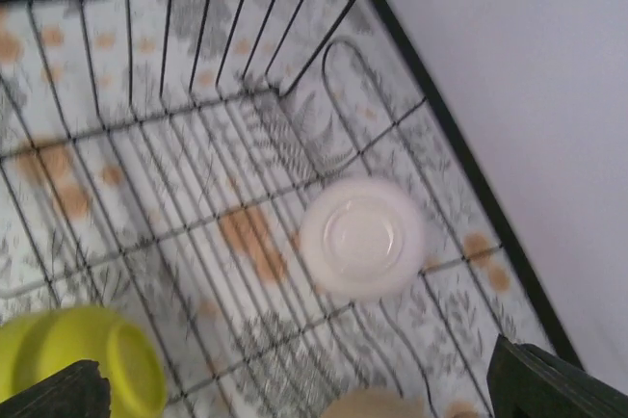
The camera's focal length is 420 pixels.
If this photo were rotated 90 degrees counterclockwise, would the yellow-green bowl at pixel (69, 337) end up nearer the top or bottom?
Bottom

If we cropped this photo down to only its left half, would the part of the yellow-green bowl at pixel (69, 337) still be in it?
Yes

